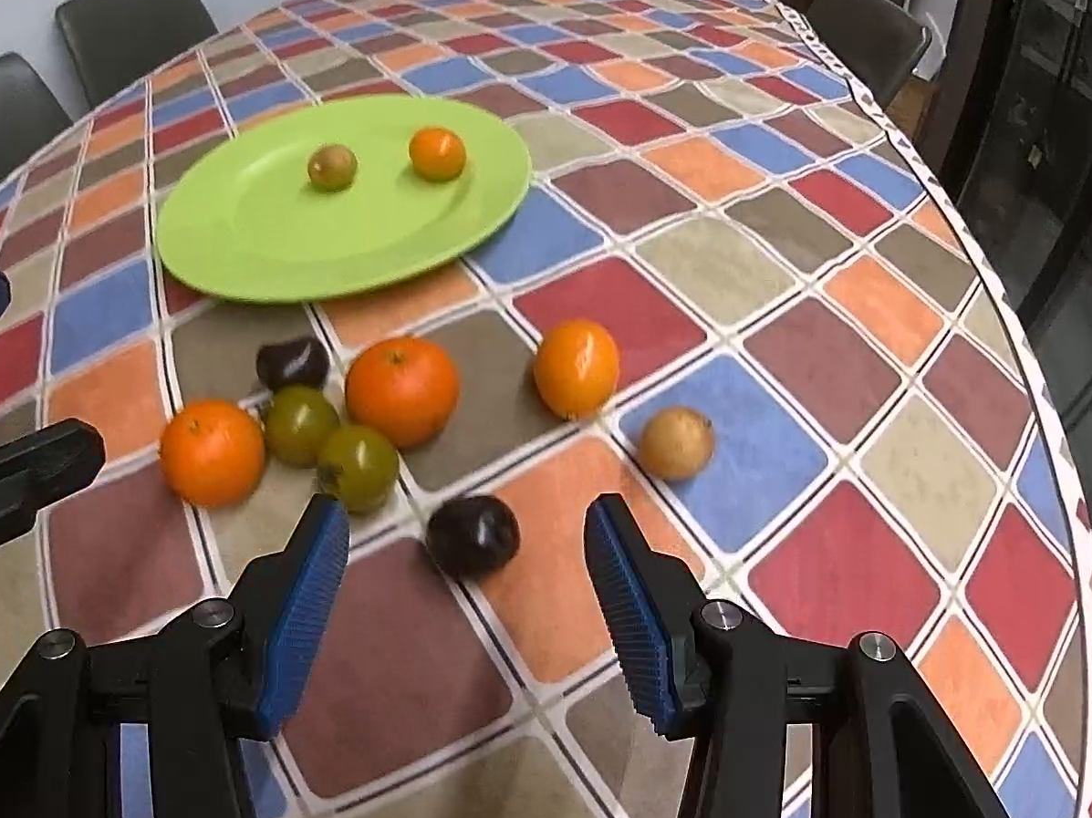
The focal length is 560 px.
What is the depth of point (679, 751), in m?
0.127
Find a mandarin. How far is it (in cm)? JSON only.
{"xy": [438, 153], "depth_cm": 30.4}
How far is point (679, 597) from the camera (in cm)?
8.4
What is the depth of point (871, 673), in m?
0.057
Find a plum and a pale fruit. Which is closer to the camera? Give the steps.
Plum: pixel (292, 363), depth ≈ 21.0 cm
Pale fruit: pixel (678, 443), depth ≈ 17.7 cm
Compare the depths: 17.7 < 21.0
Answer: pale fruit
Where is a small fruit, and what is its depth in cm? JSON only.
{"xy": [333, 167], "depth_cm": 30.4}
